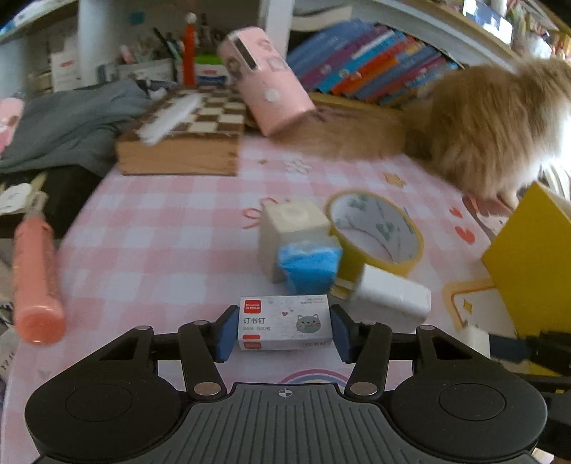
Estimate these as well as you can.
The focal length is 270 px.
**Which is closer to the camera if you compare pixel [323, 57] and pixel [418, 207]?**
pixel [418, 207]

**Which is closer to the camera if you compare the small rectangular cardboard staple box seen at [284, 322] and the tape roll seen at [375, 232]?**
small rectangular cardboard staple box

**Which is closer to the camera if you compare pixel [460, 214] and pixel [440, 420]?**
pixel [440, 420]

